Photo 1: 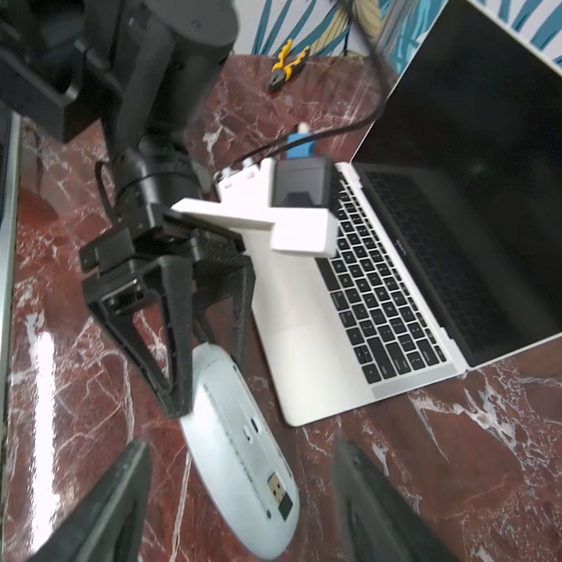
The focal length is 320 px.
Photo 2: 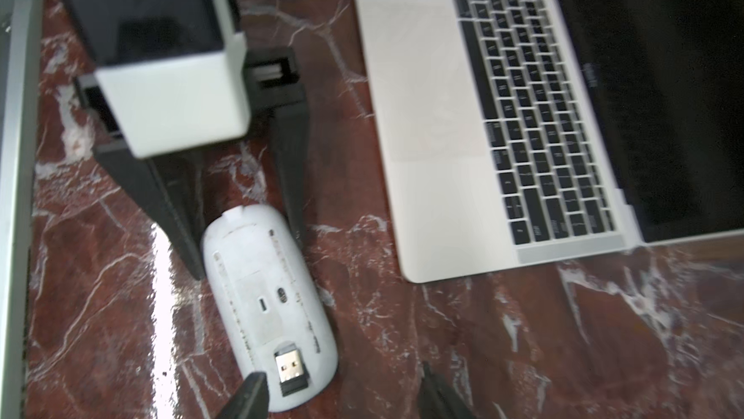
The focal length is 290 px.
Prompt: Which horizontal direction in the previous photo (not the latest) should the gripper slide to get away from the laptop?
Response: Left.

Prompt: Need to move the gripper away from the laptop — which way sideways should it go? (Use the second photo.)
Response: Left.

